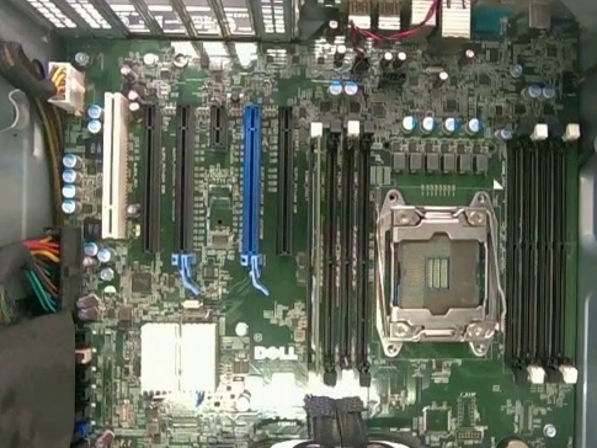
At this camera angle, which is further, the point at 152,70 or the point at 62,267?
the point at 152,70

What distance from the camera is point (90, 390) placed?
0.981 ft

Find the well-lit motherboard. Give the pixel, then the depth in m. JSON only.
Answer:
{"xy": [227, 214], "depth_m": 0.304}

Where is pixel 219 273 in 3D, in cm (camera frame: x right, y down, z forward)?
(-4.9, 3.1, 30.3)

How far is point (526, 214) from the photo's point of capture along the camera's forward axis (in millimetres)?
303

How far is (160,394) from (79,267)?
9.1 centimetres

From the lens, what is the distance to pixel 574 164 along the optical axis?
30.7 cm

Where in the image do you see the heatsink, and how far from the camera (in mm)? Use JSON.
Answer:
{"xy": [174, 357], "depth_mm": 293}

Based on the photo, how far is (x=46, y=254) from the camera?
0.269 meters

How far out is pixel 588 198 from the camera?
30.3cm

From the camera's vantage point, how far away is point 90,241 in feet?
0.983

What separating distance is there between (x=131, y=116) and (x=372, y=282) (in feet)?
0.598

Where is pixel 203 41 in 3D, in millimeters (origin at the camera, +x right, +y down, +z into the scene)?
(-59, -115, 307)

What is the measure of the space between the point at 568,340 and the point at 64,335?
11.97 inches

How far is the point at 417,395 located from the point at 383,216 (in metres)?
0.116

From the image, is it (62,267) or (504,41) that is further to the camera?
(504,41)

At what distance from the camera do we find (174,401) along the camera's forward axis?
300 millimetres

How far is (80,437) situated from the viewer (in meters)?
0.293
